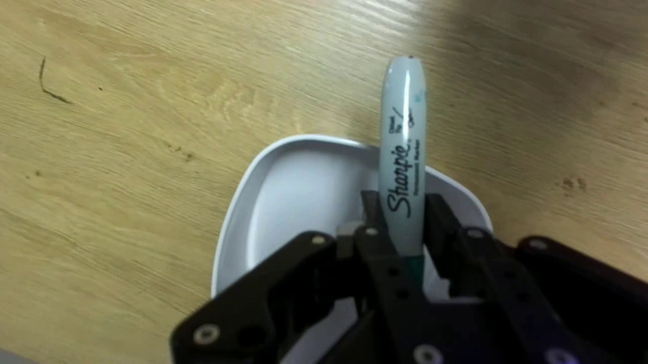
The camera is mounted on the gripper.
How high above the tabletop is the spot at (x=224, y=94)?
It's 0 millimeters up.
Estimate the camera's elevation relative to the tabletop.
The camera is at 292 millimeters.
